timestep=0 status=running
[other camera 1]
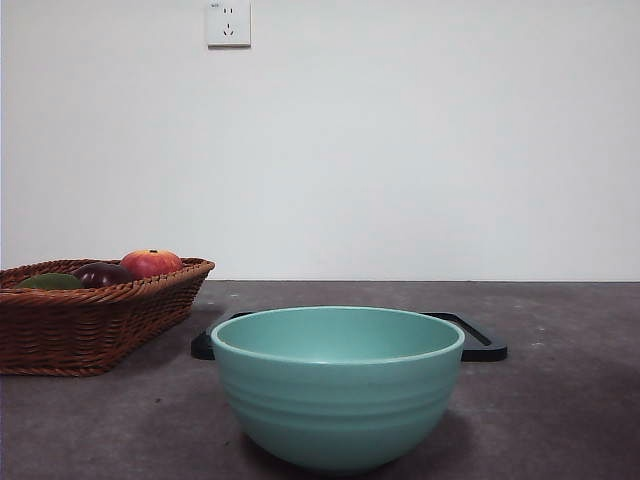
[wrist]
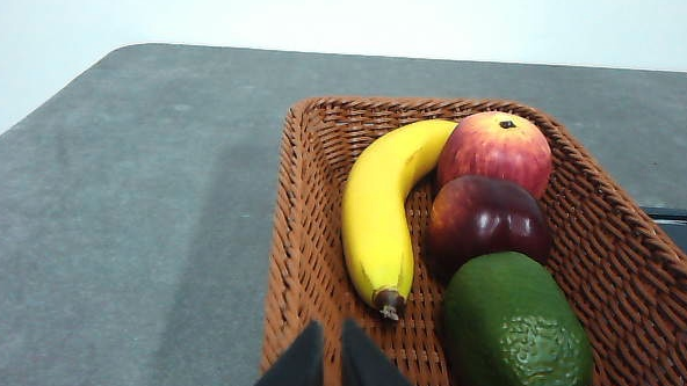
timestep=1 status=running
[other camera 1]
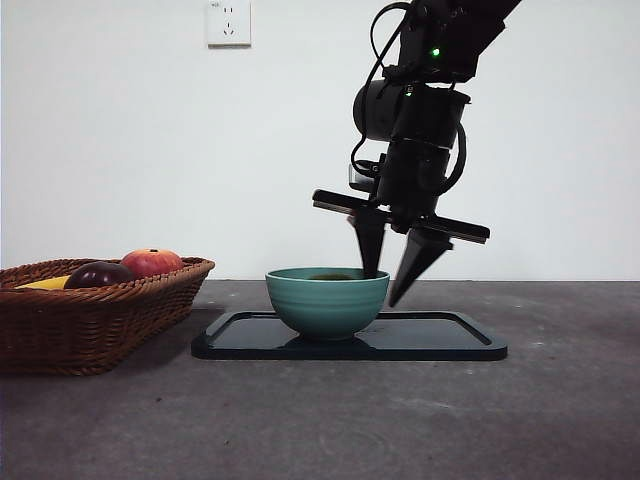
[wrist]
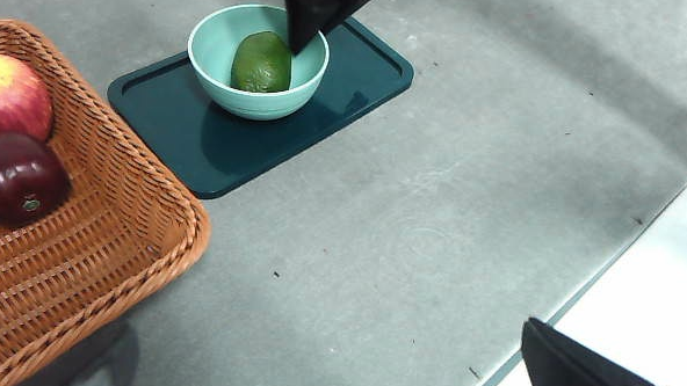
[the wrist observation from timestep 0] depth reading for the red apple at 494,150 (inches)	12.4
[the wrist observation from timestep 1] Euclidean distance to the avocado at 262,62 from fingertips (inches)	14.9
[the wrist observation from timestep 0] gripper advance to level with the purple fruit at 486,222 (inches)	5.7
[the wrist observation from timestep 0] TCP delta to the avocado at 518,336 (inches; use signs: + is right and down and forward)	(2.8, 1.9, 2.8)
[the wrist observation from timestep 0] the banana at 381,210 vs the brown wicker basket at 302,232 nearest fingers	brown wicker basket
